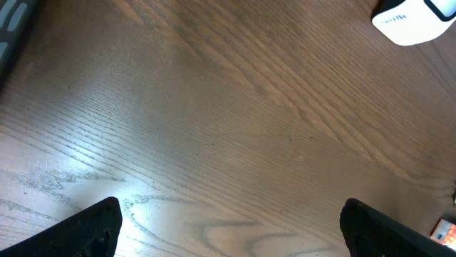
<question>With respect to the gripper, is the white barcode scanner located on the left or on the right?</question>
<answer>right</answer>
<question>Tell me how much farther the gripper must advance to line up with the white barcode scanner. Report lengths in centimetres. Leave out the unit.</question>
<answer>28.3</answer>
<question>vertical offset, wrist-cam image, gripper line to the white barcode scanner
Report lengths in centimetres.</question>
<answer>up 6.7</answer>
